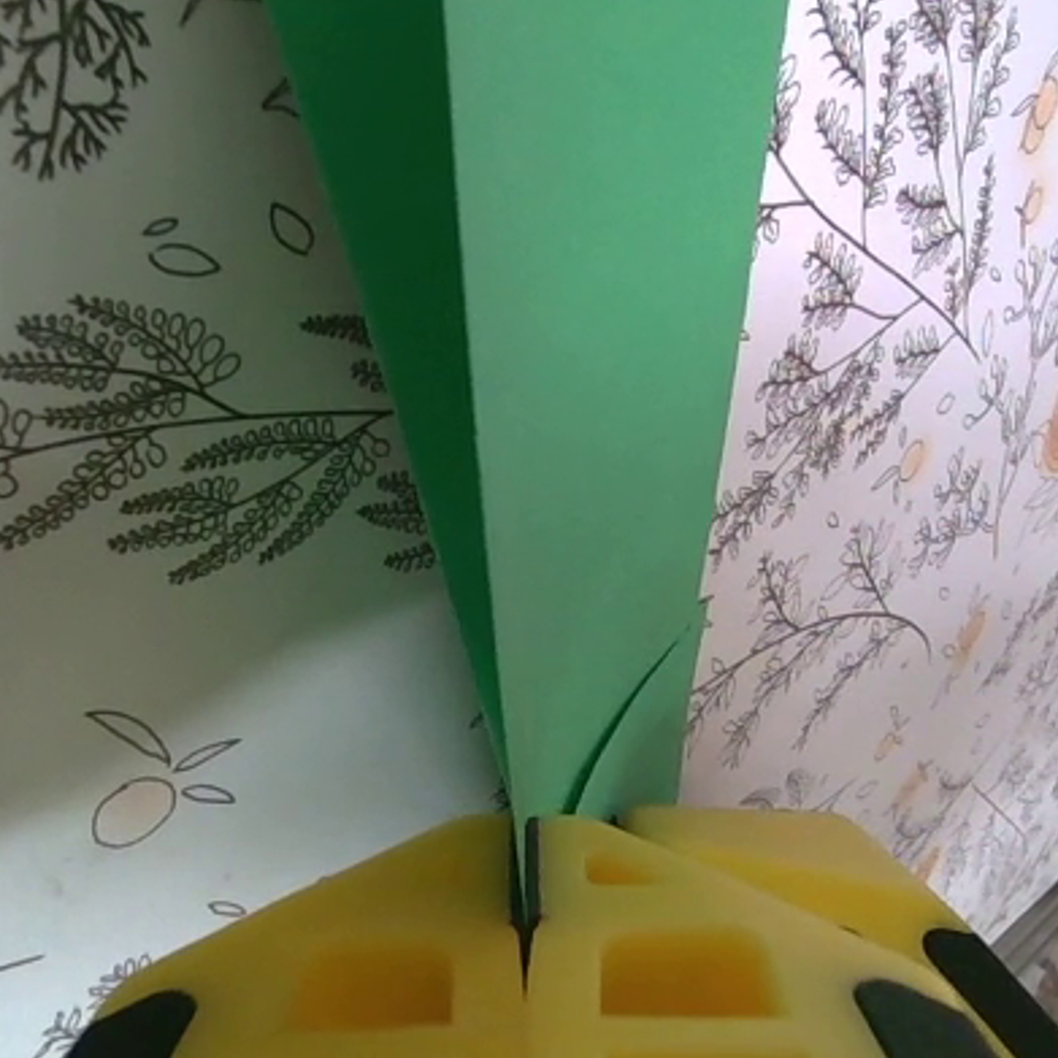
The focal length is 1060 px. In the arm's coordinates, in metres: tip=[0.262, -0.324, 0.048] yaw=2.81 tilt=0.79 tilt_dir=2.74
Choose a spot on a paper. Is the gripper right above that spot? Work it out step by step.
Paper: pixel (539, 128)
Where the gripper would land: (308, 700)
Error right in the picture ≈ 0.027 m
Error up in the picture ≈ 0.057 m
Picture right, in the arm's axes = (cos(yaw), sin(yaw)) = (cos(2.81), sin(2.81)) = (-0.946, 0.326)
Picture up, in the arm's axes = (-sin(yaw), cos(yaw)) = (-0.326, -0.946)
Move = error right · picture right + error up · picture up = 0.027 · (-0.946, 0.326) + 0.057 · (-0.326, -0.946) = (-0.044, -0.045) m
New position = tip + move = (0.262, -0.324) + (-0.044, -0.045) = (0.218, -0.369) m
Length of the move = √((-0.044)² + (-0.045)²) = 0.063 m
Lined up (within 0.02 m)? 0.063 ≥ 0.02, so no
